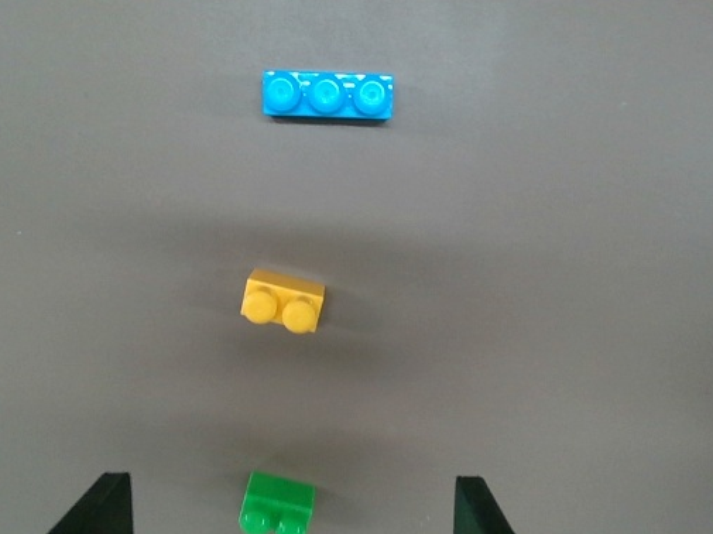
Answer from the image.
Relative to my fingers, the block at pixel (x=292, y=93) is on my left.
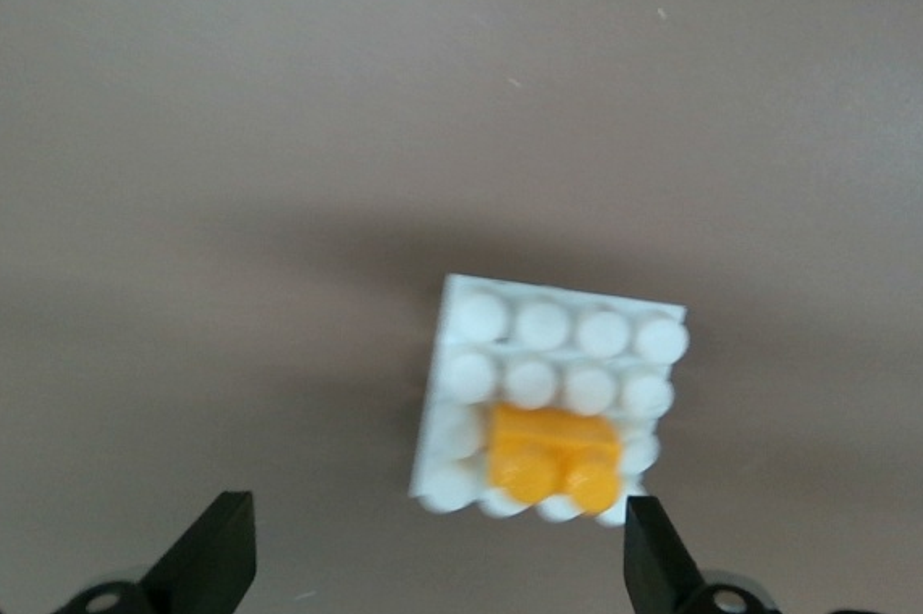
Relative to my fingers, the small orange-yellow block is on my right.
